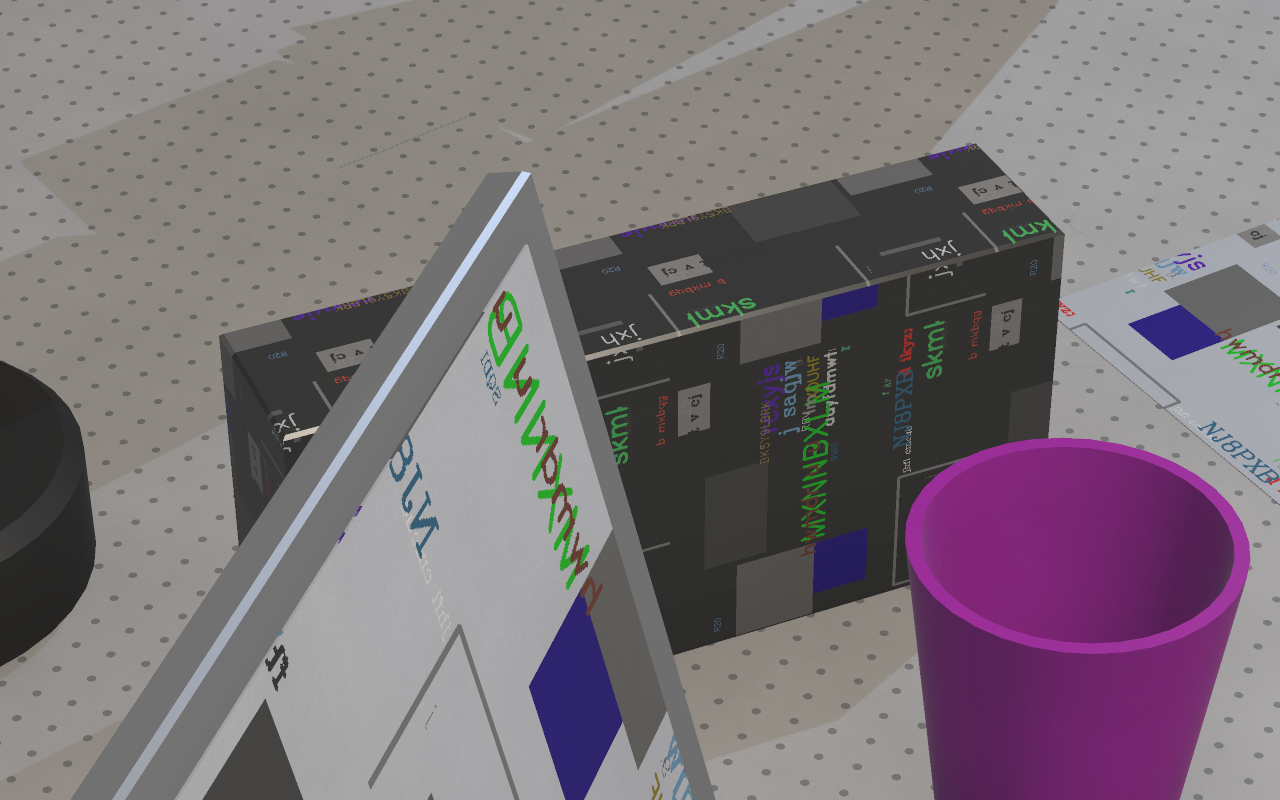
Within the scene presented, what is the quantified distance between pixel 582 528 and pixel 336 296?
1.009ft

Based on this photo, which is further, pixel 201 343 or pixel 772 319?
pixel 201 343

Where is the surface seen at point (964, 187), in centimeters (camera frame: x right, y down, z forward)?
(7.0, -4.6, 75.8)

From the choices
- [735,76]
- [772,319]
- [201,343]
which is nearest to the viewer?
[772,319]

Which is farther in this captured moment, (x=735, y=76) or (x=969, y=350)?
(x=735, y=76)

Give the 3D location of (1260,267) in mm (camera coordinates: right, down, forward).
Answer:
(157, -34, 886)

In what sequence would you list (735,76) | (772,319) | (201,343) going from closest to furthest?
(772,319) < (201,343) < (735,76)

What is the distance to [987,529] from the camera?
70.4 cm

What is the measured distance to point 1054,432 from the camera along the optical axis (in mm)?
831

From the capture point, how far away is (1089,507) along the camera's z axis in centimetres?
70.5

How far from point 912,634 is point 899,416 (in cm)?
5.2

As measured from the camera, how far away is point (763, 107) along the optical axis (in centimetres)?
94.9

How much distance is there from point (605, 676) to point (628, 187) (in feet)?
1.128

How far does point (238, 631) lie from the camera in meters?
0.476

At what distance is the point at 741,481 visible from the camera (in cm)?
74.5

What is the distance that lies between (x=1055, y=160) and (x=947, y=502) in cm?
25.5

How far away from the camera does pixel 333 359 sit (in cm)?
70.8

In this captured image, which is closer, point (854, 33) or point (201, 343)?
point (201, 343)

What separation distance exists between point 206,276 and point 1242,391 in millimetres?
260

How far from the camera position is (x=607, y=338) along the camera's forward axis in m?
0.713

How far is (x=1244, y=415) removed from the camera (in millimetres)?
836

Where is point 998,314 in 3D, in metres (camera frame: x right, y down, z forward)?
(0.077, -0.018, 0.749)

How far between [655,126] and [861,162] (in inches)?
2.26
